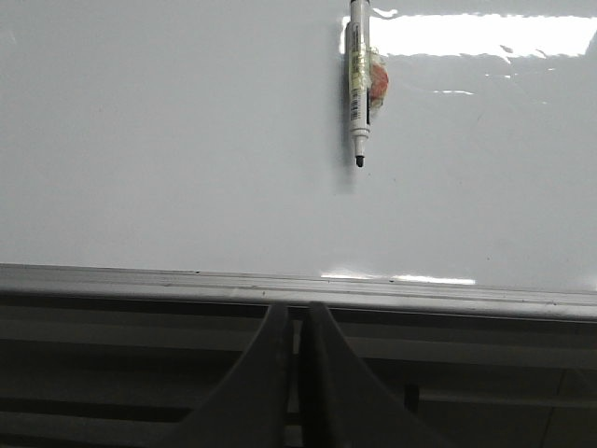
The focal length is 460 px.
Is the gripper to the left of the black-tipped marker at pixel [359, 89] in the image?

yep

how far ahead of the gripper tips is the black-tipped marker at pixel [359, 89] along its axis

roughly 24.2 cm

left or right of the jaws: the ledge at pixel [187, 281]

left

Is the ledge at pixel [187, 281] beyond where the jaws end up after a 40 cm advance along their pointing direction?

nope

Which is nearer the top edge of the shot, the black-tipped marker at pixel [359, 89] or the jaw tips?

the black-tipped marker at pixel [359, 89]

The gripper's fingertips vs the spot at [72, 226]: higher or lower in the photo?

lower

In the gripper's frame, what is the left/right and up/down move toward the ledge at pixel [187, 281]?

left by 7.4 cm, down by 8.9 cm

